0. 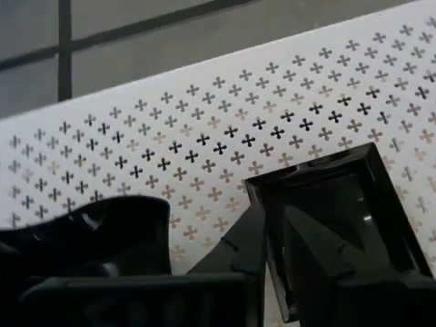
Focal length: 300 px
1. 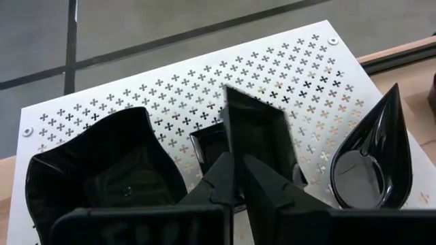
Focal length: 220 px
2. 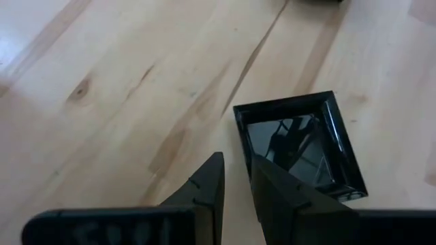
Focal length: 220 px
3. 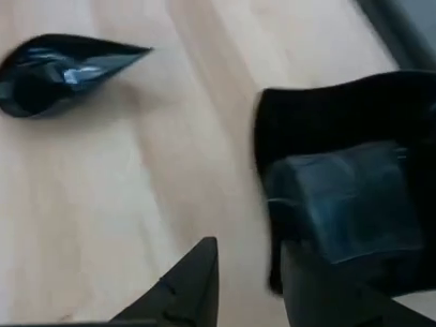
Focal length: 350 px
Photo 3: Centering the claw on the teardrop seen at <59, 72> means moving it 3.7 inches to the left and 2.1 inches up.
